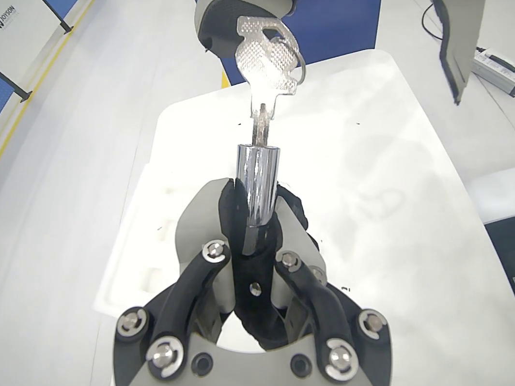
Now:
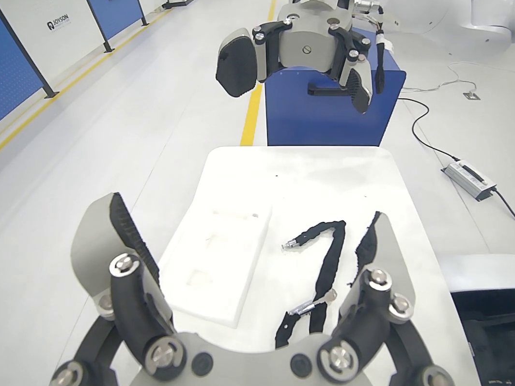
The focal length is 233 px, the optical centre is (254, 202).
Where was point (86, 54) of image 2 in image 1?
[46, 42]
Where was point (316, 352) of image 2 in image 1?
on the gripper
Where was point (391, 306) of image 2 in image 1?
on the gripper
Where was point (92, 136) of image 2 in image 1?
[72, 128]
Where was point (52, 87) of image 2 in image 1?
[23, 88]
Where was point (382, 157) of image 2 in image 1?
[379, 62]
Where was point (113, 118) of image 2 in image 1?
[87, 103]
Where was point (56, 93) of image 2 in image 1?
[30, 93]
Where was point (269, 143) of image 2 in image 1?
[232, 82]
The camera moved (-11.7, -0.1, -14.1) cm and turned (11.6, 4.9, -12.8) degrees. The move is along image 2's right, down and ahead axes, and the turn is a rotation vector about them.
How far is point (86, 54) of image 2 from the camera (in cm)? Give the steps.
Same point in image 1: (46, 42)
Lens distortion: too large to triangulate
Estimated depth ≈ 320.8 cm
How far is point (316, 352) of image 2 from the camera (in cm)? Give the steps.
Same point in image 1: it moves with the camera, so can't triangulate
Estimated depth ≈ 6.0 cm
